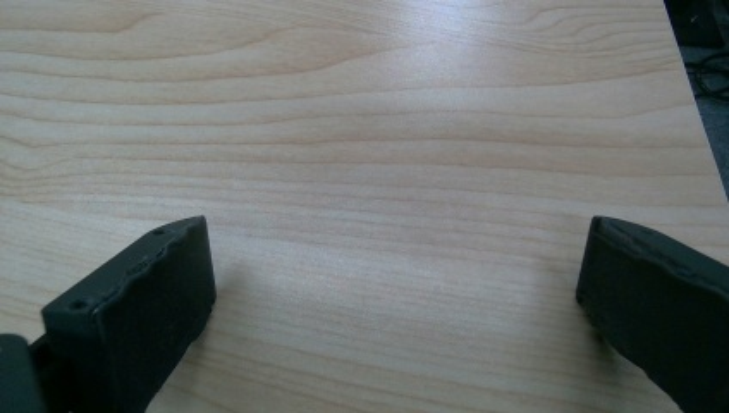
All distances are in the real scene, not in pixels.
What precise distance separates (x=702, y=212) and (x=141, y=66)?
0.612 feet

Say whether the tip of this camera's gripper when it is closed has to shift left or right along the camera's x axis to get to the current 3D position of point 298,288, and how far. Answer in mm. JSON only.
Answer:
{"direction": "left", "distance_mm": 26}

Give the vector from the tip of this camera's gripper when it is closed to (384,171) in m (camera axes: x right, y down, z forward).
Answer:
(-0.003, -0.017, 0.001)

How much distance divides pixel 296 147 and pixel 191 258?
5.3cm

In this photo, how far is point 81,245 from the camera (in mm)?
102

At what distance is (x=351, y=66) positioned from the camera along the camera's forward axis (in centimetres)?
13.3

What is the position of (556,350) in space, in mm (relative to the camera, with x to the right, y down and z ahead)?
(47, 35, 90)

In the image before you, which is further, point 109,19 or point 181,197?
point 109,19

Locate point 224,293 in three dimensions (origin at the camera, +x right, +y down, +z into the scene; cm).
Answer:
(-3.6, 2.3, 9.7)

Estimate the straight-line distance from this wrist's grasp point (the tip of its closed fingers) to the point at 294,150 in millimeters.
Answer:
39

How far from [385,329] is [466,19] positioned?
120mm

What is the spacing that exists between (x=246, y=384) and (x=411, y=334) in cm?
4.1

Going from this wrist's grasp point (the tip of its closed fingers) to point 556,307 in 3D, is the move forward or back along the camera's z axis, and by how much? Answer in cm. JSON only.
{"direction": "back", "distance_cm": 1.7}

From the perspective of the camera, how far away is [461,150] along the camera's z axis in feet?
0.382

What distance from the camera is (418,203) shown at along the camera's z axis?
108 millimetres

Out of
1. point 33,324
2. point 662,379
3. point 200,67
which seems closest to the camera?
point 662,379

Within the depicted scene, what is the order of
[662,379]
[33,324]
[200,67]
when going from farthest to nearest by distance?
[200,67] → [33,324] → [662,379]

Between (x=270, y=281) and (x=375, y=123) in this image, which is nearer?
(x=270, y=281)

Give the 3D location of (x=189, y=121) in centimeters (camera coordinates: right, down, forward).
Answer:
(-5.7, -2.8, 12.2)

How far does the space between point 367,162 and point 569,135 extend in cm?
6.6

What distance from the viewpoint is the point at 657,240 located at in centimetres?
7.0

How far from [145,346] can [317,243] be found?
0.049 m

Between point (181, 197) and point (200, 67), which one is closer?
point (181, 197)

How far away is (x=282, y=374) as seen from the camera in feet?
0.289

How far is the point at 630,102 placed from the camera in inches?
4.94

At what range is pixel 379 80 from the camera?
0.426ft

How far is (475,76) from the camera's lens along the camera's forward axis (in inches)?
5.15
